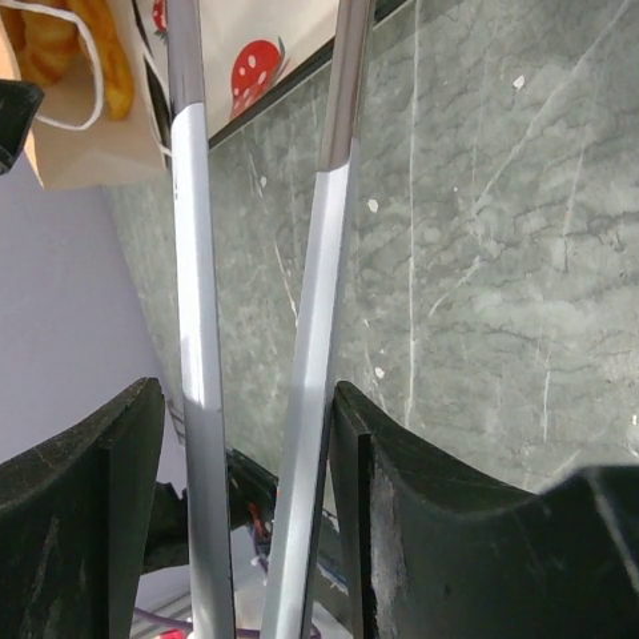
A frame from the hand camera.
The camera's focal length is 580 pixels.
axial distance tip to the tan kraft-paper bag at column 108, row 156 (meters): 0.342
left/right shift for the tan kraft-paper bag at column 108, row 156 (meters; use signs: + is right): -0.131
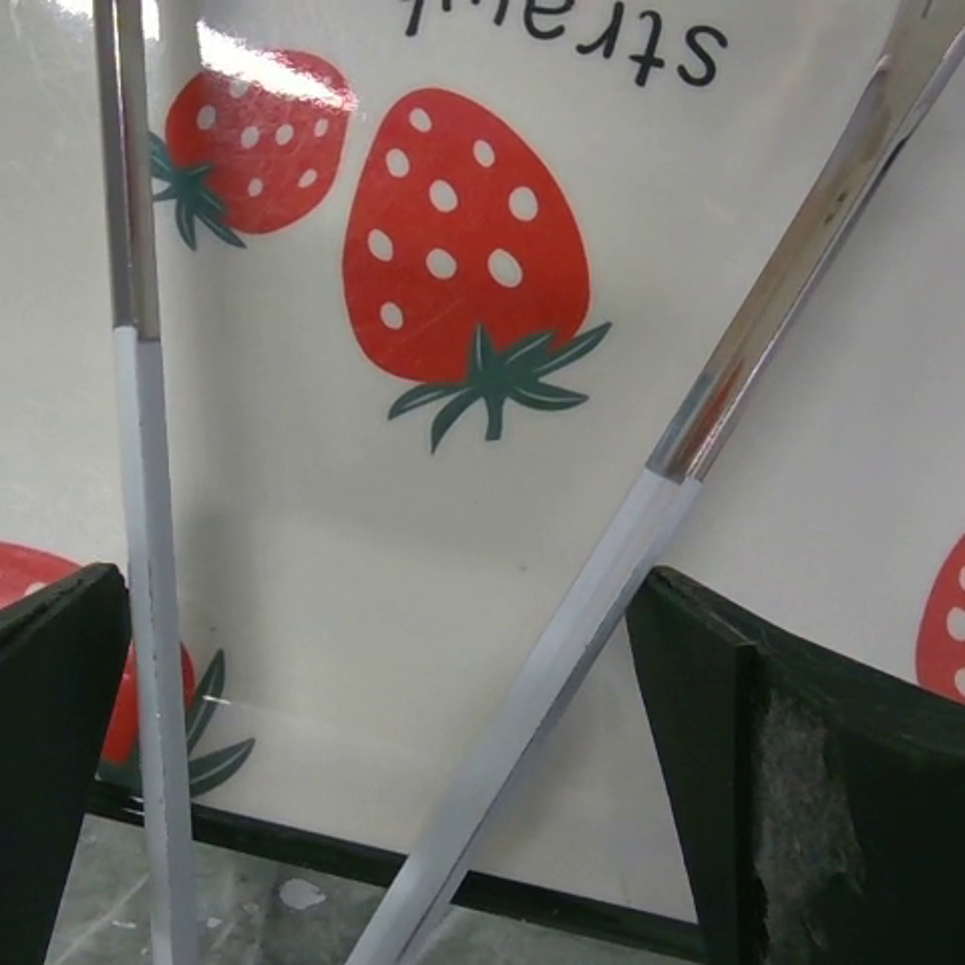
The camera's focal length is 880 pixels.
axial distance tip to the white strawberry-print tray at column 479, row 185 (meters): 0.067
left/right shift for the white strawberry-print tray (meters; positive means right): 0.019
